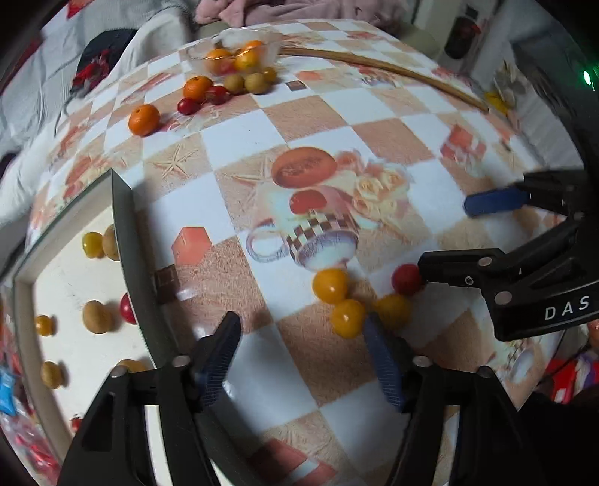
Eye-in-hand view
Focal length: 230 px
1. The wooden stick at <381, 67> is how far from the camera? Use meters. Just the number.
0.239
2. How much is the distance from the white tray at <124, 239> to pixel <246, 267>? Use meters. Just the number.
0.089
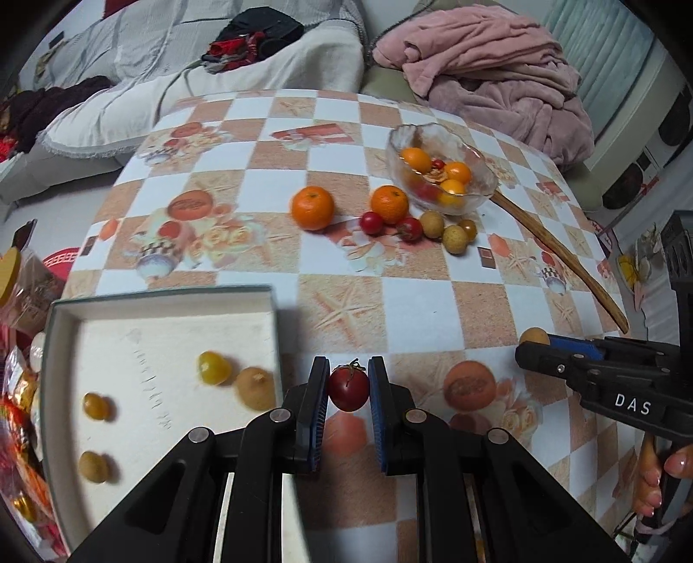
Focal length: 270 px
3. The white box at <173, 329> is how far from the camera? Use meters. Just the number.
0.165
4. How much is the distance from the white box at <173, 329> to the red cherry tomato at <348, 388>? Use meters. Just the number.
0.142
